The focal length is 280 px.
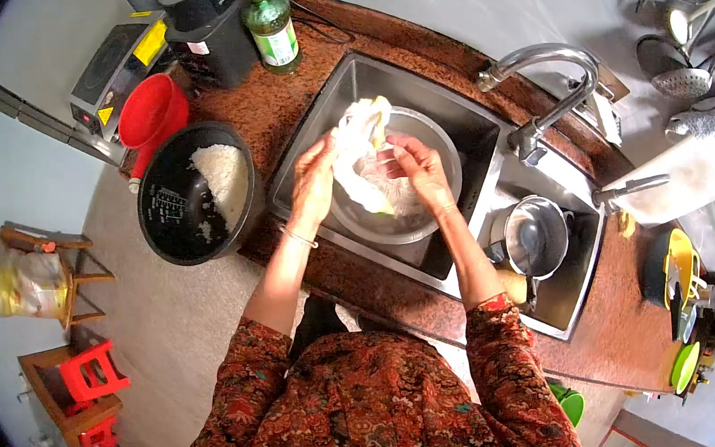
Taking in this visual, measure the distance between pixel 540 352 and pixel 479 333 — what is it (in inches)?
13.12

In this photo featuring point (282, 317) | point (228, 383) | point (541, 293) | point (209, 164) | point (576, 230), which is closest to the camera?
point (228, 383)

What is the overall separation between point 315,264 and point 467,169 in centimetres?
41.8

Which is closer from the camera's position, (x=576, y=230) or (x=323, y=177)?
(x=323, y=177)

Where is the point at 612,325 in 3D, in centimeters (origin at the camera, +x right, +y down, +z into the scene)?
(71.4, 29.4, 48.2)

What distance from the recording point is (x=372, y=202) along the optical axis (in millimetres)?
491

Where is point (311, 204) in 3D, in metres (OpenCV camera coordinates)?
(-0.059, -0.024, 0.345)

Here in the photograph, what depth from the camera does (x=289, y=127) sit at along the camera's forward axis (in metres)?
0.55

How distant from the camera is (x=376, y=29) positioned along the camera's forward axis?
53.1 centimetres

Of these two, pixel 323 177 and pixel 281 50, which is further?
pixel 281 50

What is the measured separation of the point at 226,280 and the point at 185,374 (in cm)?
68.4

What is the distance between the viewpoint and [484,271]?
1.164 feet

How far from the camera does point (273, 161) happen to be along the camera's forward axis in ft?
1.78

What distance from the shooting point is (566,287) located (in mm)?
675

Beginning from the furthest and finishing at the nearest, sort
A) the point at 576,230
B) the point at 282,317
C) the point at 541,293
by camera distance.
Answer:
the point at 541,293
the point at 576,230
the point at 282,317

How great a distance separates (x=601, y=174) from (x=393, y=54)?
639 millimetres

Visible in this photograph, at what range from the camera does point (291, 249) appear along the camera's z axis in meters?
0.35

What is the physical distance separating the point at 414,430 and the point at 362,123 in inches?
14.55

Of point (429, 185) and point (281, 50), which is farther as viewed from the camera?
point (281, 50)

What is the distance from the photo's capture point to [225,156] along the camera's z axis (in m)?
0.46

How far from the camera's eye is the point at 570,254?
0.65 m

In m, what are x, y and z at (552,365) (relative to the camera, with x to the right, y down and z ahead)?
(0.474, 0.352, 0.484)

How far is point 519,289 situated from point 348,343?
44.7cm
